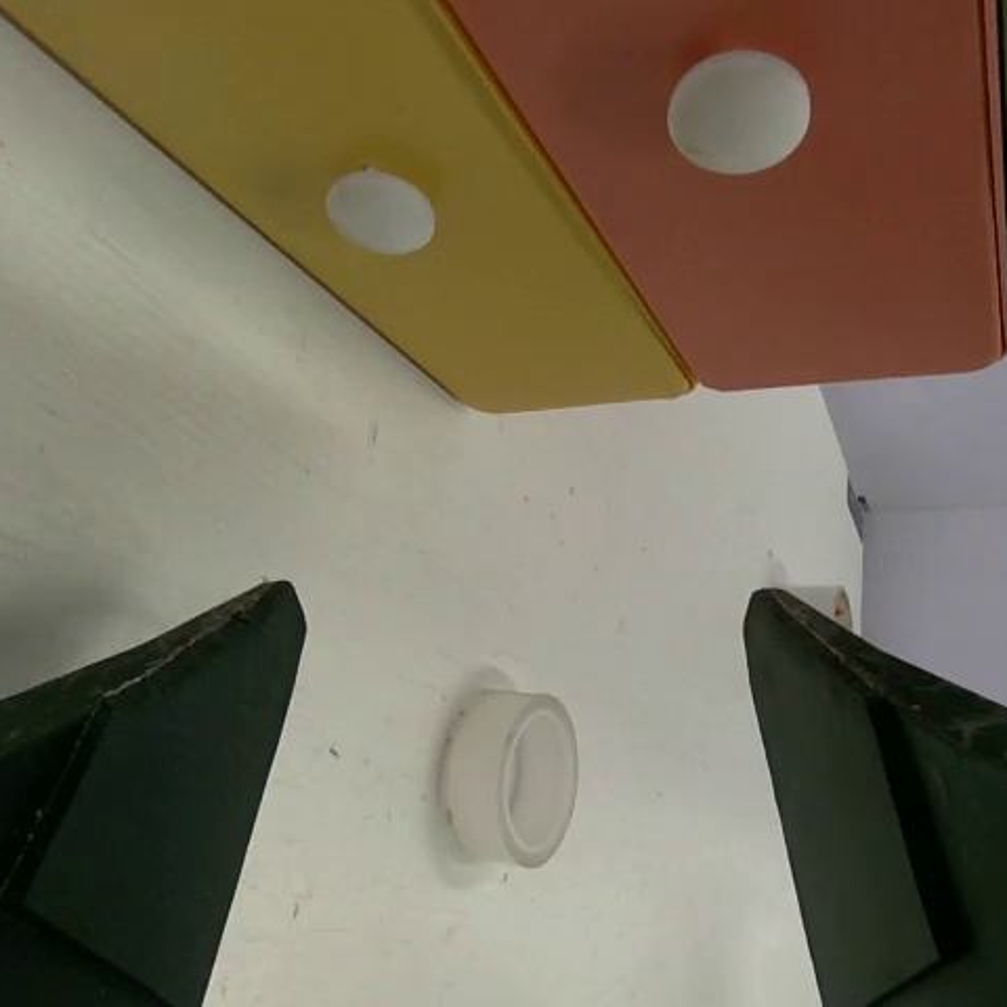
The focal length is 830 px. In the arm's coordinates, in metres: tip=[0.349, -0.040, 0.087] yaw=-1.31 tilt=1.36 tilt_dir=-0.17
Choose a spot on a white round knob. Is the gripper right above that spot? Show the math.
White round knob: at (739, 114)
Going straight down, the gripper lands at: (249, 616)
Offset right in the picture ~ -0.021 m, after correcting for the viewing angle (in raw pixels, the point is right of the landing spot)
Offset up in the picture ~ 0.070 m
Picture right, in the arm's axes = (cos(yaw), sin(yaw)) = (cos(-1.31), sin(-1.31)) = (0.258, -0.966)
Picture up, in the arm's axes = (-sin(yaw), cos(yaw)) = (0.966, 0.258)
Move = offset right * picture right + offset up * picture up = -0.021 * (0.258, -0.966) + 0.070 * (0.966, 0.258) = (0.062, 0.038) m
New position = tip + move = (0.349, -0.040) + (0.062, 0.038) = (0.411, -0.002) m
Length of the move = sqrt(0.062**2 + 0.038**2) = 0.073 m
Lined up (within 0.02 m)? 0.073 >= 0.02, so no
